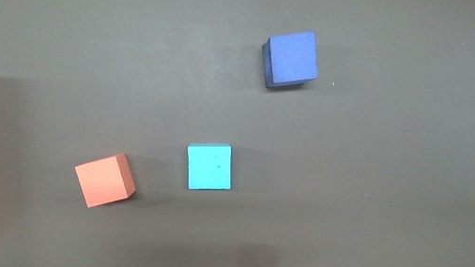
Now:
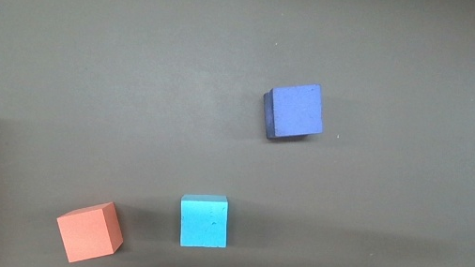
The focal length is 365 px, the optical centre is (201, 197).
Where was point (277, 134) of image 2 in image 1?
[275, 81]
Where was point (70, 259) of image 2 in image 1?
[89, 205]
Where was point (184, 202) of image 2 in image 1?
[191, 148]
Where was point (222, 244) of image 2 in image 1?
[227, 186]
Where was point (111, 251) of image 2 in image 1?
[125, 196]
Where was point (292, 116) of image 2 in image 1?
[288, 63]
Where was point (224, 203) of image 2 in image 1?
[228, 149]
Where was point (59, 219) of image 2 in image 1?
[77, 169]
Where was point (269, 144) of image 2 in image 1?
[268, 93]
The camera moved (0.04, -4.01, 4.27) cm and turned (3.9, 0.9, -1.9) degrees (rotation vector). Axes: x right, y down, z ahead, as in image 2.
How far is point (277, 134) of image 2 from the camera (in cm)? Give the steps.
Same point in image 1: (275, 81)
Lens distortion: small
With the camera's turn undone = (275, 81) rotated by (-3.9, -0.9, 1.9) degrees = (271, 110)
Parallax in y = 110 - 134 = -24 px
Pixels from centre = 110 - 197 = -87 px
Depth = (focal length × move down - pixels from centre × move ahead) / parallax = (365 × (-4.01) - (-87) × 4.27) / (-24) = (-1463.65 - (-371.49)) / (-24) = -1092.16 / (-24) = 45.5 cm
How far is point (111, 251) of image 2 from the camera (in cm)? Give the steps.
Same point in image 1: (125, 196)
Lens distortion: small
With the camera's turn undone = (125, 196) rotated by (-3.9, -0.9, 1.9) degrees = (119, 218)
Parallax in y = 218 - 251 = -33 px
Pixels from centre = 218 - 197 = 21 px
Depth = (focal length × move down - pixels from centre × move ahead) / parallax = (365 × (-4.01) - 21 × 4.27) / (-33) = (-1463.65 - 89.67) / (-33) = -1553.32 / (-33) = 47.1 cm
